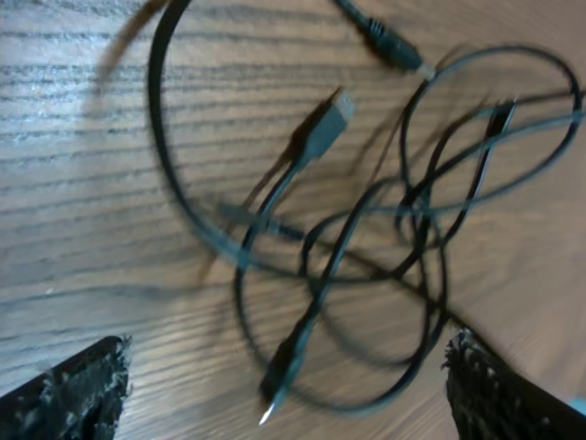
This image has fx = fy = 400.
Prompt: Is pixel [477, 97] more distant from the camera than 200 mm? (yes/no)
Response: Yes.

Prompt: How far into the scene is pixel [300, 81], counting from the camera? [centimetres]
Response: About 17.7 cm.

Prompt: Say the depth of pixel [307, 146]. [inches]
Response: About 7.4 in.

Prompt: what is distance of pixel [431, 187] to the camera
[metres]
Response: About 0.267 m.

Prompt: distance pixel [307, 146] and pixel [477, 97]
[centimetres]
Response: About 16.0 cm.

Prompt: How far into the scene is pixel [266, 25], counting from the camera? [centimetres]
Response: About 15.9 cm.

